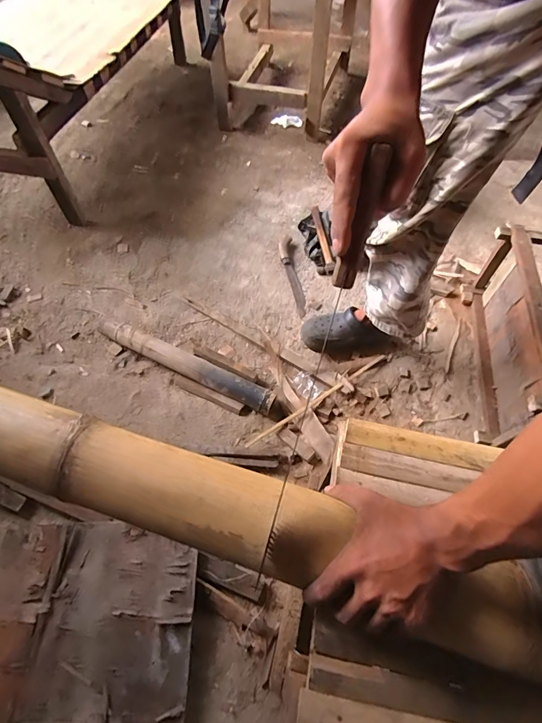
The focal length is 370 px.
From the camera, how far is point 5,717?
0.645 m

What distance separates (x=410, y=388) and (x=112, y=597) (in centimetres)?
86.5

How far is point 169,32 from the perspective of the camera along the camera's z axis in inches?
79.93

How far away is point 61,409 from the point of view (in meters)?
0.443

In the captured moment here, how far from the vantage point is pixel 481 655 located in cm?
32.9

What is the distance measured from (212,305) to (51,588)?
0.811m

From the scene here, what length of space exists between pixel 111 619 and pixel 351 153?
86.0cm

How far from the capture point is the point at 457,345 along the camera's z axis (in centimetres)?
111.2

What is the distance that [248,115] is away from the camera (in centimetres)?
177.0

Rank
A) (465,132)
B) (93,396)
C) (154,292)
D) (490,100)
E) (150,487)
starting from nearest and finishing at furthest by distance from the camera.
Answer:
1. (150,487)
2. (490,100)
3. (465,132)
4. (93,396)
5. (154,292)

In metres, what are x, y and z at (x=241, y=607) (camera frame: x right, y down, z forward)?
(-0.059, 0.493, 0.742)

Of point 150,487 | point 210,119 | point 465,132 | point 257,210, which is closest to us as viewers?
point 150,487

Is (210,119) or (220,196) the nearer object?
(220,196)

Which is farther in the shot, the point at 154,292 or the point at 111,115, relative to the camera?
the point at 111,115

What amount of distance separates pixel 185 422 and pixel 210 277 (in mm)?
532

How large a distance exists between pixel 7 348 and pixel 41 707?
831 mm

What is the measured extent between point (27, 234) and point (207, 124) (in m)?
0.995

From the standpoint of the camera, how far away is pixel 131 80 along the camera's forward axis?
1983mm

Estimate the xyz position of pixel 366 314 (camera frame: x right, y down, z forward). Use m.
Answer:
(0.260, -0.128, 1.007)

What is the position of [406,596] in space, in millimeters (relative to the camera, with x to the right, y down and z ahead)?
(114, 198, 312)

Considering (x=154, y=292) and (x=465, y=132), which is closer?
(x=465, y=132)

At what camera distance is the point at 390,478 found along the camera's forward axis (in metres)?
0.487

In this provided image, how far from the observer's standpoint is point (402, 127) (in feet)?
0.968
